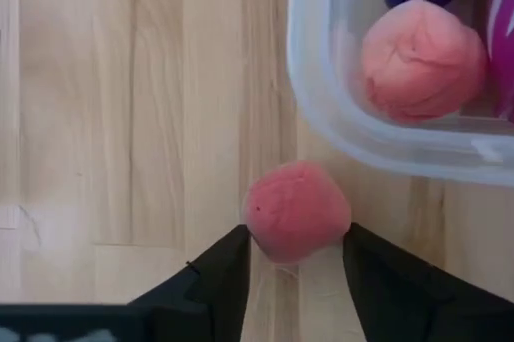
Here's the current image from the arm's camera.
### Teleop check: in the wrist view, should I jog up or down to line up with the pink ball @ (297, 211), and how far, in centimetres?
Up: 1.5 cm

